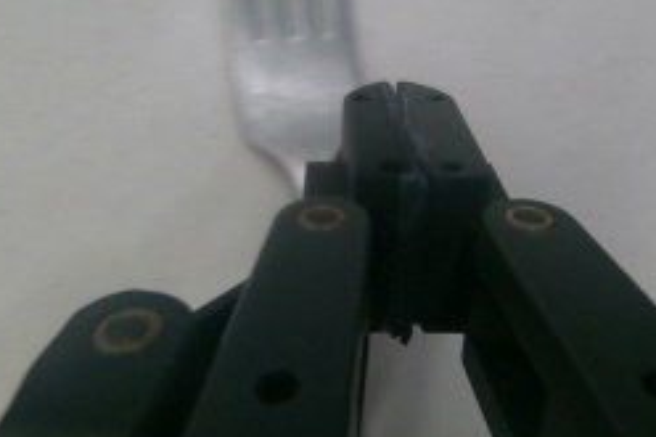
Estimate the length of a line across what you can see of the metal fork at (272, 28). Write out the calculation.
Real size: about 2.3 cm
Edge pixels: (228, 33), (349, 22)
Size in the image = sqrt((349 - 228)^2 + (33 - 22)^2) = 121 px
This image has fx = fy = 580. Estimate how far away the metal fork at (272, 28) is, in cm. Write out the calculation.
Distance from the camera = focal length * real size / size in the image = 580 * 2.3 / 121 = 11.0 cm
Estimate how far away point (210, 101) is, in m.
0.107
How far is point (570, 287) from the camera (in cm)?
6.6
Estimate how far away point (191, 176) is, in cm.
10.5
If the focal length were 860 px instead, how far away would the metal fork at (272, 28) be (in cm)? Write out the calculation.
Distance from the camera = focal length * real size / size in the image = 860 * 2.3 / 121 = 16.3 cm
